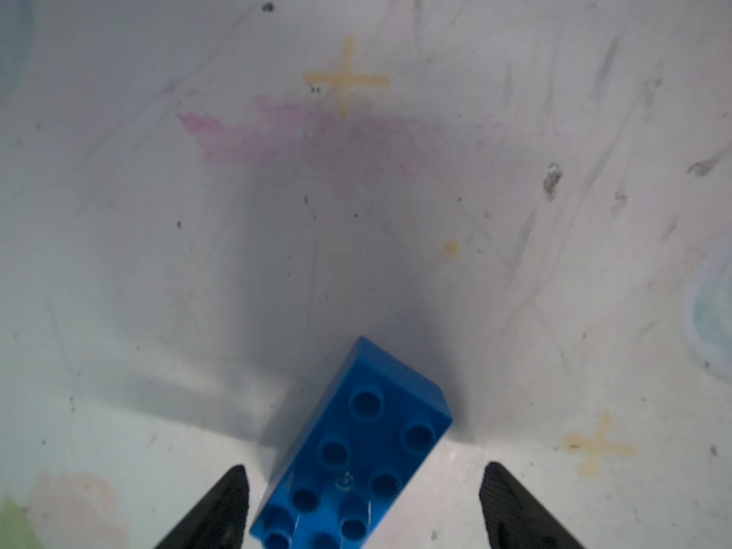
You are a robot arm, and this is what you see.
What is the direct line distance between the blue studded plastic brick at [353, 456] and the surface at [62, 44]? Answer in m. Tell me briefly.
Roughly 0.143 m.

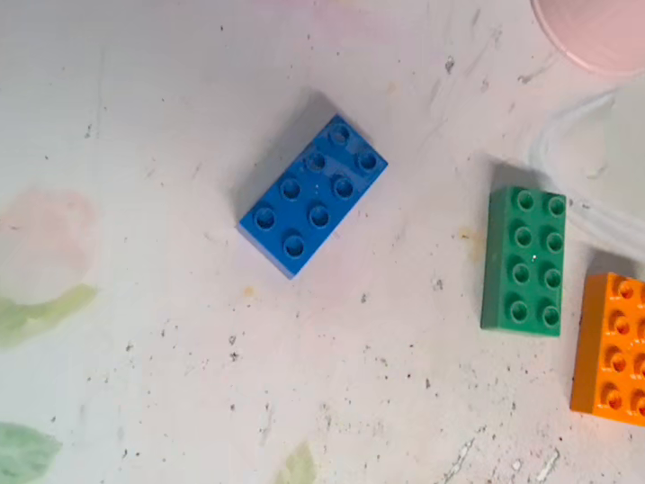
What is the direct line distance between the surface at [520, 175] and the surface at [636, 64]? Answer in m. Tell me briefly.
Roughly 0.088 m.

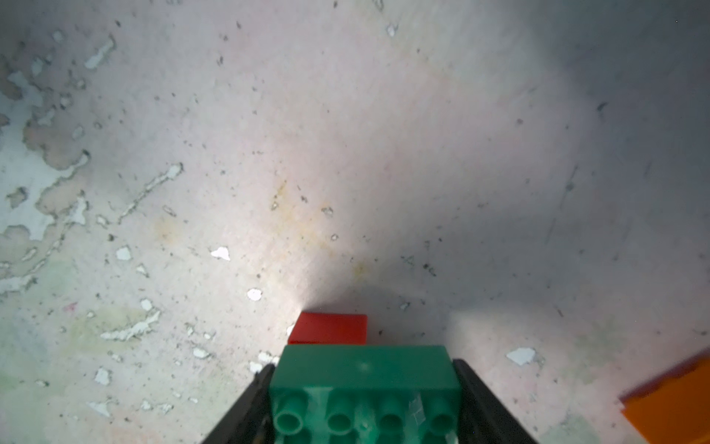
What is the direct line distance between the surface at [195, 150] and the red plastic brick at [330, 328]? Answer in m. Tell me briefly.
Roughly 0.083 m.

